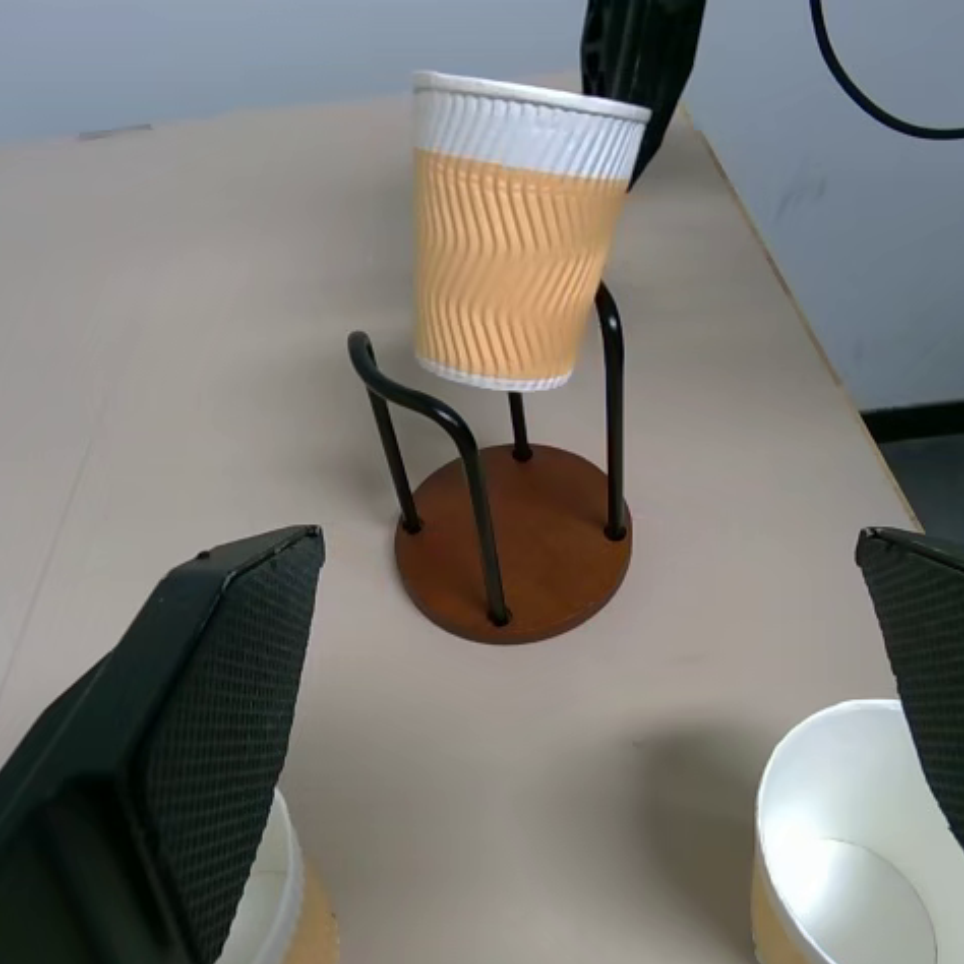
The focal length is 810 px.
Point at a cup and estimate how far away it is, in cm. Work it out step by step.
Pixel: (523, 163)
Edges: (483, 387), (533, 88)
Size in pixels = √((533 - 483)² + (387 - 88)²) = 303 px
Physical size ≈ 8.9 cm
Distance = focal length · physical size / size in pixels = 810 · 8.9 / 303 = 23.8 cm
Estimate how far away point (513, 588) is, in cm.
31.2
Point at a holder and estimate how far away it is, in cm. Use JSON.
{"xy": [564, 539], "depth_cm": 32.6}
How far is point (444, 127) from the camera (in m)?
0.223
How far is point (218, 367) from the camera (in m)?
0.422
